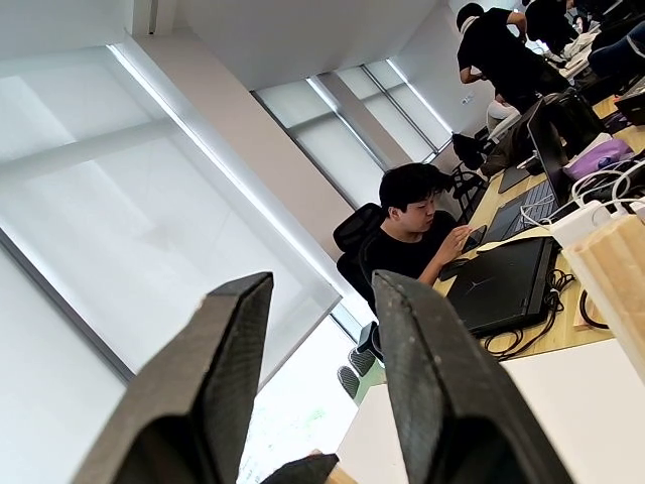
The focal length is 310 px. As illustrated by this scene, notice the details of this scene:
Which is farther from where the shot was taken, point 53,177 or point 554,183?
point 53,177

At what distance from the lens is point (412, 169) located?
1.126 m

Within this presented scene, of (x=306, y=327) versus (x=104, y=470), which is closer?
(x=104, y=470)

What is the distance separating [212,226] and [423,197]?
1.244 m

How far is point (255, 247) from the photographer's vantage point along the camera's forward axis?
1.903 meters

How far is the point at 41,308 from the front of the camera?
122.7 centimetres

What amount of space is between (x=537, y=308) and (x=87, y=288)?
1.634m

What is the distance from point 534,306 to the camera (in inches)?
20.57

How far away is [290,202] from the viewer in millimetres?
1847

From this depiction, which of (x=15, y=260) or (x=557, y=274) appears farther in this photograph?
(x=15, y=260)

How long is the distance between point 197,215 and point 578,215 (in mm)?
1758

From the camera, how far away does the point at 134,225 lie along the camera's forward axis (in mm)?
1596

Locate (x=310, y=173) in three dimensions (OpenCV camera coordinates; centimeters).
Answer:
(-7.3, -57.3, 203.2)

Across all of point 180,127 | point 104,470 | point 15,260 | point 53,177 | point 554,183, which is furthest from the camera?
point 180,127

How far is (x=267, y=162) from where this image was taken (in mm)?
1904

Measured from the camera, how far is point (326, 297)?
197.3 centimetres

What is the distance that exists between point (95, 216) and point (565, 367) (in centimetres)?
185.3

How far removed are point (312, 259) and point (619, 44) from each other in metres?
1.652

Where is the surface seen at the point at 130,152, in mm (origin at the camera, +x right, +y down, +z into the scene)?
(-1101, -618, 1768)

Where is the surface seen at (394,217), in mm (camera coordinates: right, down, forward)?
(283, -166, 1186)

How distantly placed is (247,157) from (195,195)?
0.390 m

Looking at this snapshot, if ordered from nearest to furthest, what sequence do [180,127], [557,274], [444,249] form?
[557,274] → [444,249] → [180,127]

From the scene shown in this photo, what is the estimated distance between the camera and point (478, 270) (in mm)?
795
